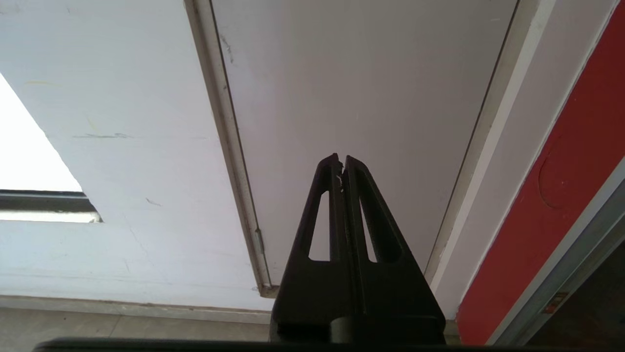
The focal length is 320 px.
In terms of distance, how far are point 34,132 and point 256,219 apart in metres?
0.609

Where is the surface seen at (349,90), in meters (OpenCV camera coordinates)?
(0.068, -0.171, 0.616)

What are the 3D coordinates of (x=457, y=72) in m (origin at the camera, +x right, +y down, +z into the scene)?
(0.261, -0.193, 0.579)

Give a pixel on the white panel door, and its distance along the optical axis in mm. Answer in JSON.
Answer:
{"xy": [361, 88], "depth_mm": 611}

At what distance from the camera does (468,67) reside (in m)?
0.572

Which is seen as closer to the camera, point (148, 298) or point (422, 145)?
point (422, 145)

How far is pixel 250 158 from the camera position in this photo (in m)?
0.743

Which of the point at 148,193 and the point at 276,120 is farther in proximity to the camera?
the point at 148,193

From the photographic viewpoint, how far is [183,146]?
70.1 centimetres

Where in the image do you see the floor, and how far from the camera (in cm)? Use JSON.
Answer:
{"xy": [122, 328], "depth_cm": 121.4}

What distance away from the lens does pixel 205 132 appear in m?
0.674

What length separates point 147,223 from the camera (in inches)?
34.81

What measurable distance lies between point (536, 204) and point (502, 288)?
0.247 meters

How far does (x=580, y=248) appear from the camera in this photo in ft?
1.774

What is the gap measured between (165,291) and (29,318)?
0.641 m

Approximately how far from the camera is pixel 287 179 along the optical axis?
0.776 metres

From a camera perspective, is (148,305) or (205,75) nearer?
(205,75)

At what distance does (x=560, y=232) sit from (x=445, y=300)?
53.9 cm

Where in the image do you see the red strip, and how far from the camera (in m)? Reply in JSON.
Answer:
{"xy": [561, 195], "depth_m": 0.566}

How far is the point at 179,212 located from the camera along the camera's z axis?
2.773ft
